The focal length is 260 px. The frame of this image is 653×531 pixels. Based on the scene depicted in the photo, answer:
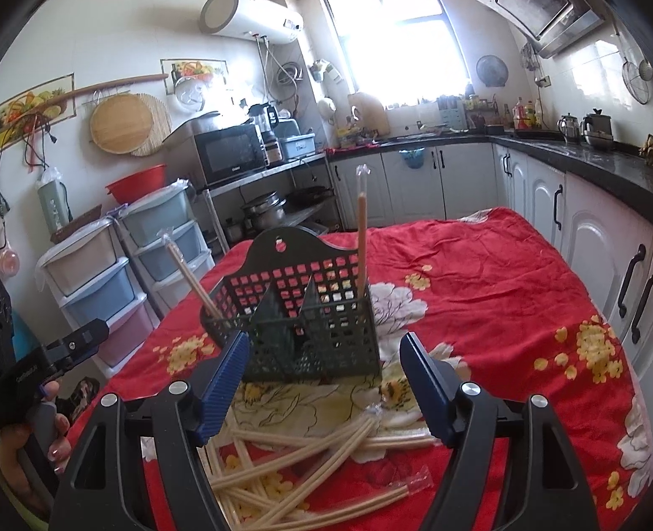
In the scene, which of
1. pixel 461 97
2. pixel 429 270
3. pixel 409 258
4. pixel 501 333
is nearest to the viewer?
pixel 501 333

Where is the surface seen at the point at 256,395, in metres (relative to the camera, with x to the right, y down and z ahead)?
(-0.078, 0.145, 0.257)

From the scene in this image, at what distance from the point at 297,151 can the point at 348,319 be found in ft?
5.593

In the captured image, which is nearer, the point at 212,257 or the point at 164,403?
the point at 164,403

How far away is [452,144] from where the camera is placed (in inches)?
57.99

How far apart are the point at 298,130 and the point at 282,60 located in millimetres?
800

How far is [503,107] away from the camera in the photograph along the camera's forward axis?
56.70 inches

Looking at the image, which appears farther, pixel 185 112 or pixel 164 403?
pixel 185 112

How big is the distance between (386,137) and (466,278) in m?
2.152

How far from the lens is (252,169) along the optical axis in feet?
4.086

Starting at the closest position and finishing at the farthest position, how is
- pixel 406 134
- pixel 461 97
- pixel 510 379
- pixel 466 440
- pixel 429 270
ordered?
pixel 466 440, pixel 510 379, pixel 429 270, pixel 461 97, pixel 406 134

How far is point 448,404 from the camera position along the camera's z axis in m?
0.066

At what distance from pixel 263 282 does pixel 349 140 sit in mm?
2170

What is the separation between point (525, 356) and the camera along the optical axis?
0.643 feet

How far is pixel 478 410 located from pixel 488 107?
2352 mm

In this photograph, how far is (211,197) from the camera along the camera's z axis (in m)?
1.031

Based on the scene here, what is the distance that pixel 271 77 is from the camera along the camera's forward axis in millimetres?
1784

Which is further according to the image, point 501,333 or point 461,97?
point 461,97

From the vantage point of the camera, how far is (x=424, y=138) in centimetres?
158.5

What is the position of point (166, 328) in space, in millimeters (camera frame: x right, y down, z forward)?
(-327, 128, 446)

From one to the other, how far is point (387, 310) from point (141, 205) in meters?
0.928

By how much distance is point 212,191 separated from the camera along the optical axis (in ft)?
3.435

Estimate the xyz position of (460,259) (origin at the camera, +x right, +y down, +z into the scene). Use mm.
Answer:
(228, -12, 401)
